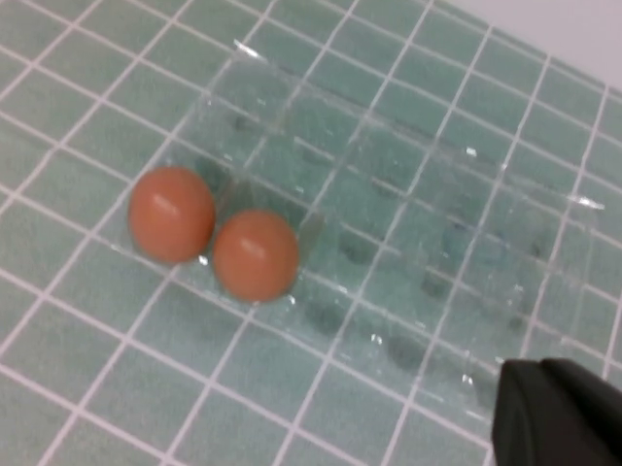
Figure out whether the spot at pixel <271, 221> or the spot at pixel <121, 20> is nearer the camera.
It's the spot at pixel <271, 221>.
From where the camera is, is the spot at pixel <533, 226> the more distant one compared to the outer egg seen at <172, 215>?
Yes.
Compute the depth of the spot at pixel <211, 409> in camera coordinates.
The spot at pixel <211, 409> sits about 30cm away.
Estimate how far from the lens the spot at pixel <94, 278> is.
Its depth is about 31cm.
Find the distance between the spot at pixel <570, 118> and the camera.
It's 42cm away.
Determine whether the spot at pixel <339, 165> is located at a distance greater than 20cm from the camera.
Yes.
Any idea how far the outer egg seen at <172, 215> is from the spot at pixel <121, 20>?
About 18cm.
